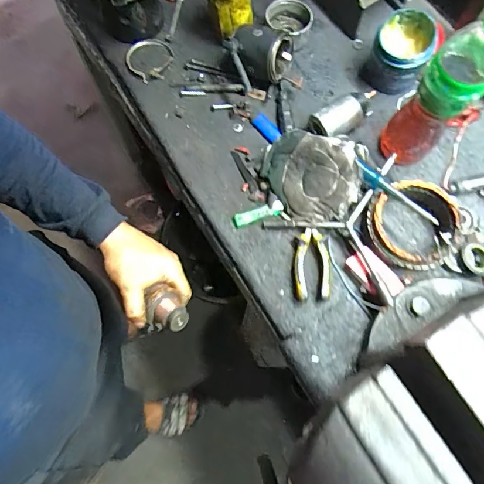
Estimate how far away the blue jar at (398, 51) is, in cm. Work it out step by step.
Endpoints: (424, 12), (375, 89)
Physical size ≈ 15.1 cm
Size in pixels = √((424 - 375)² + (89 - 12)²) = 91 px
Focal length ≈ 390 px
Distance from the camera = focal length · physical size / size in pixels = 390 · 15.1 / 91 = 64.7 cm
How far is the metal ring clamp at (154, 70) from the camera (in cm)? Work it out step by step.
Endpoints: (125, 59), (174, 59)
Physical size ≈ 8.7 cm
Size in pixels = 174 - 125 = 49 px
Distance from the camera = focal length · physical size / size in pixels = 390 · 8.7 / 49 = 69.2 cm
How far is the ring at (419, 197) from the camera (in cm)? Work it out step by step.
Endpoints: (363, 222), (459, 222)
Physical size ≈ 14.2 cm
Size in pixels = 459 - 363 = 96 px
Distance from the camera = focal length · physical size / size in pixels = 390 · 14.2 / 96 = 57.7 cm
